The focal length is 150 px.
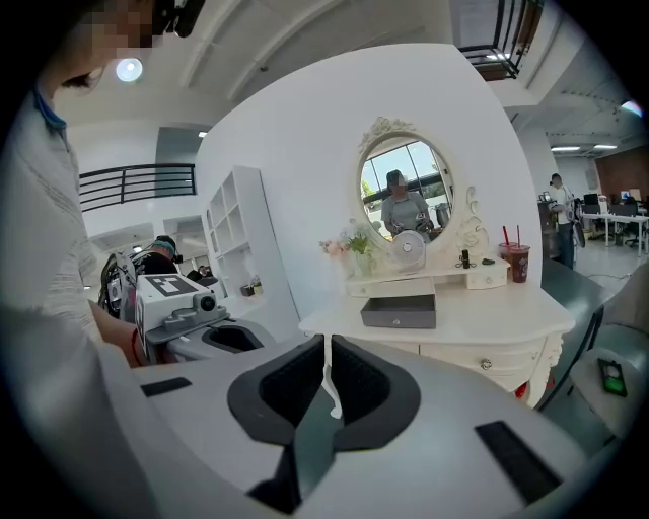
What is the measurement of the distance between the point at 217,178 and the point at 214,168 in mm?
258

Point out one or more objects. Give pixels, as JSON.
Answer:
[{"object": "box", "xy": [398, 310]}]

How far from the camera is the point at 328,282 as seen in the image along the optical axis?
1.106 m

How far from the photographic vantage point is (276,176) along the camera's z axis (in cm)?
116.0

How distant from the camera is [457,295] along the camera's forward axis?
0.493 meters

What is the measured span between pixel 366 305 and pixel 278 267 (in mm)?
954

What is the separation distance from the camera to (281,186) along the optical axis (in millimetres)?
1150

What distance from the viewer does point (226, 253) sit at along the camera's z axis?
1501 millimetres

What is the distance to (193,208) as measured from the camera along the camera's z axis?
8.622ft

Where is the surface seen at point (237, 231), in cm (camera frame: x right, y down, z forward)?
(-80.6, -26.4, 125.6)

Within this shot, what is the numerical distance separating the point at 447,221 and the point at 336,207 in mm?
620

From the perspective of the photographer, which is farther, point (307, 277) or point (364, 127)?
point (307, 277)

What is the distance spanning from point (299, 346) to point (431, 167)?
0.867 m

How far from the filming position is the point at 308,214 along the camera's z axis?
1.056 m

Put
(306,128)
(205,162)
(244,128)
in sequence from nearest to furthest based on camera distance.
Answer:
(306,128)
(244,128)
(205,162)

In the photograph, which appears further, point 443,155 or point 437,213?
point 437,213

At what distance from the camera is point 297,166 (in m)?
1.013

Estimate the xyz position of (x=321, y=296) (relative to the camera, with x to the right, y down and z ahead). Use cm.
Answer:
(-3.9, 28.0, 117.6)
